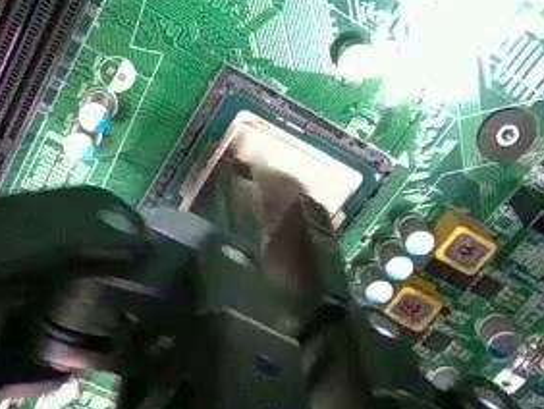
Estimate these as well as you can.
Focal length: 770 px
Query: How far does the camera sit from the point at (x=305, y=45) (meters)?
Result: 0.155 m.
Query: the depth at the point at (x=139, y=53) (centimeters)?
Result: 15.3 cm.
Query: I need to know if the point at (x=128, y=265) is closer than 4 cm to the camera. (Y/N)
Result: N.
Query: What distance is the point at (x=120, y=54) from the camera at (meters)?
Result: 0.152 m.
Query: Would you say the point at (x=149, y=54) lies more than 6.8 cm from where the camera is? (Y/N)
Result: Y.
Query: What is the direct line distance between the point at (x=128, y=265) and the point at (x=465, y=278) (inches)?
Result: 4.0 in.
